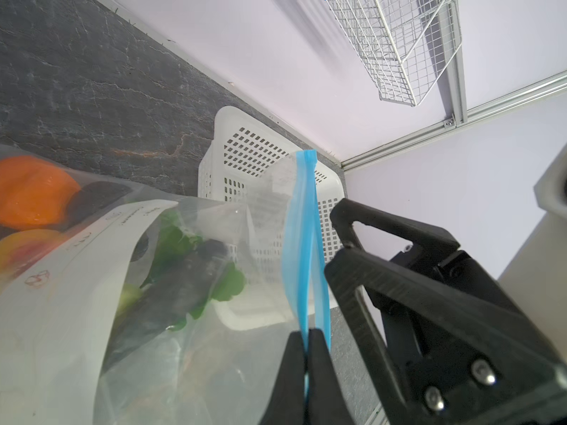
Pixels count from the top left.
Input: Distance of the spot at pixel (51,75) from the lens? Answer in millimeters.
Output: about 276 mm
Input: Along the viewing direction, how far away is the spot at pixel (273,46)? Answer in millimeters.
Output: about 451 mm
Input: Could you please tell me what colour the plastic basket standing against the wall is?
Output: The plastic basket is white.
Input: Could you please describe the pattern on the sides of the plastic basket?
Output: Its sides have a grid of many small holes.
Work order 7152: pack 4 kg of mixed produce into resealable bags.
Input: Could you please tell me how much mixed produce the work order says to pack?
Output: 4 kg
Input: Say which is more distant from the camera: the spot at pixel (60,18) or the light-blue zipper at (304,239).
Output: the spot at pixel (60,18)
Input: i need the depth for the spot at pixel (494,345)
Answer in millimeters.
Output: about 75 mm
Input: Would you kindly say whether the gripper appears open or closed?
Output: The gripper appears to be closed, with its fingertips together.
